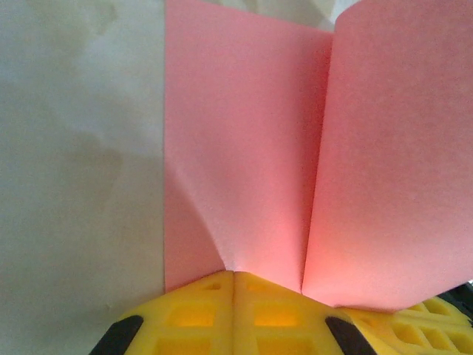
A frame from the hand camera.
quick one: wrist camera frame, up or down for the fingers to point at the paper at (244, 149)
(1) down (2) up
(2) up

